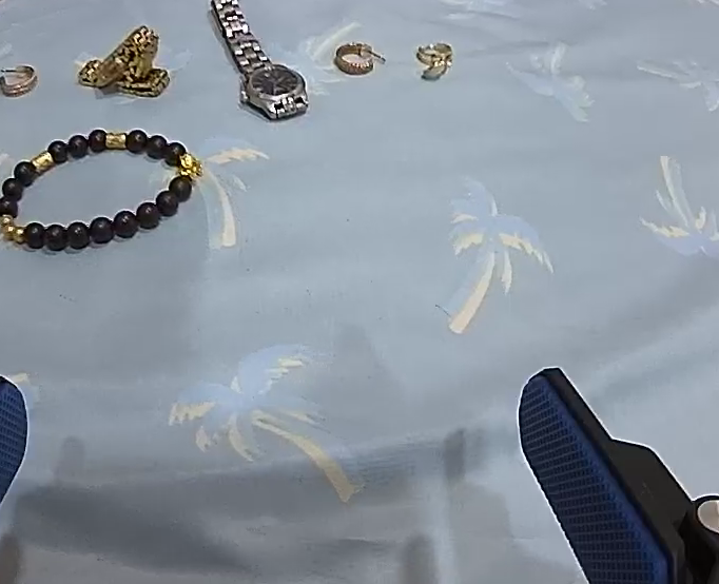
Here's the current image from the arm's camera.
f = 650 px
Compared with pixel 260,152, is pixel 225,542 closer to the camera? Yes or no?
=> Yes
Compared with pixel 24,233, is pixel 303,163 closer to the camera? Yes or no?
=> No
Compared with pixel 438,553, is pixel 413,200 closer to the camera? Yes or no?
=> No
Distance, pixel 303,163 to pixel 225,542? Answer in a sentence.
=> I'd say 13.5 centimeters.
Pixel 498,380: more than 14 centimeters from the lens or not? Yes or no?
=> Yes
